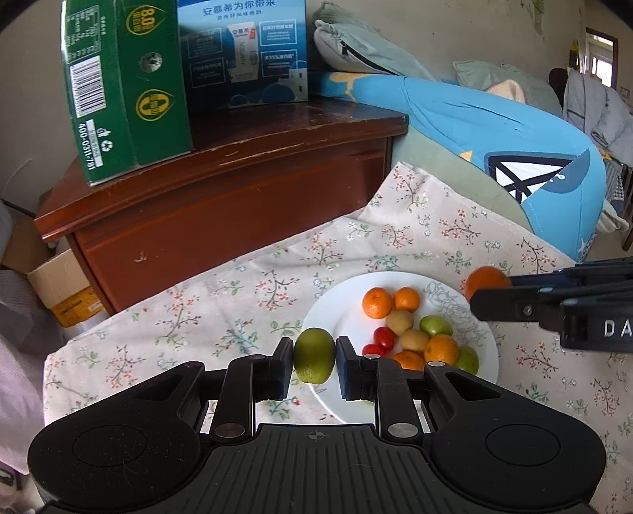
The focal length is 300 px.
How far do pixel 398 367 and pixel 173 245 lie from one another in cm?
29.2

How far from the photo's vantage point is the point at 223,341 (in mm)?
291

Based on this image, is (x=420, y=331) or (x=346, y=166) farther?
(x=346, y=166)

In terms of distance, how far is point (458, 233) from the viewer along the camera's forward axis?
0.372 m

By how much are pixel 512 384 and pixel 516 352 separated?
1.69 inches

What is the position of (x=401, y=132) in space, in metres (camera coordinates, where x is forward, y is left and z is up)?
(0.391, -0.125, 0.209)

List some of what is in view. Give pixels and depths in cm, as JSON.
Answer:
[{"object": "blue cushion", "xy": [493, 130], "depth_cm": 27.8}, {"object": "brown wooden cabinet", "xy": [221, 206], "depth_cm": 31.6}, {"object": "green carton", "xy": [127, 86], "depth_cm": 17.8}, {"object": "floral cloth", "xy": [237, 300], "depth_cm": 33.0}, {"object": "orange", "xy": [488, 280], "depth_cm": 15.2}, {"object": "green fruit", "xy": [315, 354], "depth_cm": 13.8}]

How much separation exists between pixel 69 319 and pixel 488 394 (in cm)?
57.0

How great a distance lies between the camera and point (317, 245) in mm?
411

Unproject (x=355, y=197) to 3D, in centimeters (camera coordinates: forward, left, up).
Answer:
(43.2, -5.7, 11.4)

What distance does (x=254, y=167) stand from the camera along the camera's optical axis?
12.18 inches

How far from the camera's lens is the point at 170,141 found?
0.232 meters

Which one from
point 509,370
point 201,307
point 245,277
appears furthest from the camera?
point 245,277

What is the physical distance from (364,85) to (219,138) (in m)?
0.284

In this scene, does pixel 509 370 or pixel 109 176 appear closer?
pixel 109 176

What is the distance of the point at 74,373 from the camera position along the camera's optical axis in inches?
9.47

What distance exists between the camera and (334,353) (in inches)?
5.58

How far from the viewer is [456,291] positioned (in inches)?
12.65
